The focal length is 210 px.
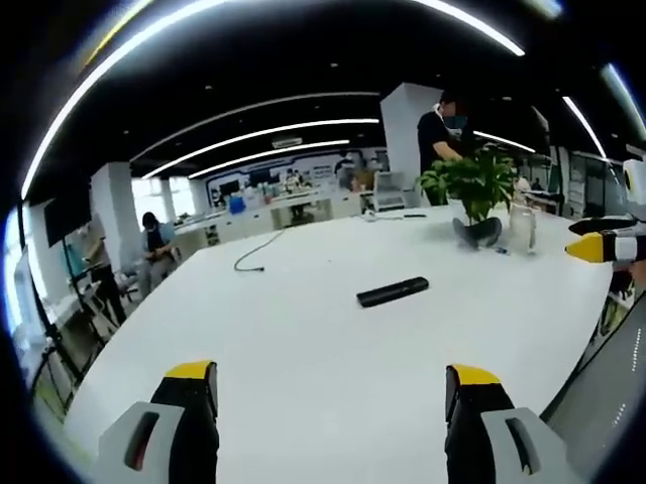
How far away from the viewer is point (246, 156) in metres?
4.725

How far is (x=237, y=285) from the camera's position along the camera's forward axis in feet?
1.835

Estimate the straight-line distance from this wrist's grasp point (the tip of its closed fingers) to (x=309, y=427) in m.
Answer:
0.147

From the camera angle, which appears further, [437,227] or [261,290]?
[437,227]

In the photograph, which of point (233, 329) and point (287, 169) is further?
point (287, 169)

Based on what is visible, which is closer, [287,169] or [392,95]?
[392,95]

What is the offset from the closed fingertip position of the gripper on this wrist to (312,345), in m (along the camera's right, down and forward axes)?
(-0.032, 0.081, 0.191)

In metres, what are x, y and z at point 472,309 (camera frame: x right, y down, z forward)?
(0.250, 0.086, 0.321)

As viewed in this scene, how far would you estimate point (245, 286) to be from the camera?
21.51 inches

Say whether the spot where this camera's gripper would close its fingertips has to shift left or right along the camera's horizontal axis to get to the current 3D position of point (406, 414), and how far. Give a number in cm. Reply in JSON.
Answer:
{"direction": "right", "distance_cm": 8.1}

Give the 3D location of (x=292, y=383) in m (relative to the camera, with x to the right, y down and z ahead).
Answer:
(-0.056, 0.162, 0.246)

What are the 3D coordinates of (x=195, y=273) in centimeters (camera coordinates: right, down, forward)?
(-54.8, 4.8, 71.4)

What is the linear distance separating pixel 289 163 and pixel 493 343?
18.348 feet

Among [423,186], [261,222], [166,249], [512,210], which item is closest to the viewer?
[512,210]

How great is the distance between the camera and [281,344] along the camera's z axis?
1.061ft

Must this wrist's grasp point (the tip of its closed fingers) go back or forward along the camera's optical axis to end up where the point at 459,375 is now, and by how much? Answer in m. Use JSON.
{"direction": "back", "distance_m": 0.047}

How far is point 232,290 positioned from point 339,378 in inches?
15.99

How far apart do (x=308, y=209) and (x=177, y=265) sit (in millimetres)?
3089

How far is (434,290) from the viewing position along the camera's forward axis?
1.310 feet

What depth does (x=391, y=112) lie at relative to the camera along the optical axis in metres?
2.966

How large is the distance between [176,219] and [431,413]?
5.645 m

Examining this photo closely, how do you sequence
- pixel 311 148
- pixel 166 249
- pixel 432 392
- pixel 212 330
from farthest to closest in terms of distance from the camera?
pixel 311 148, pixel 166 249, pixel 212 330, pixel 432 392

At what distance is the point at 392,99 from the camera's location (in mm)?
2769

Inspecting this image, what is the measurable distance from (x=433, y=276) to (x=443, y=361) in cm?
24.8

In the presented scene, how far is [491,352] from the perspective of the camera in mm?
223

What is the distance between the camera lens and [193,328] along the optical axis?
1.248 feet

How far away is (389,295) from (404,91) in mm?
3453
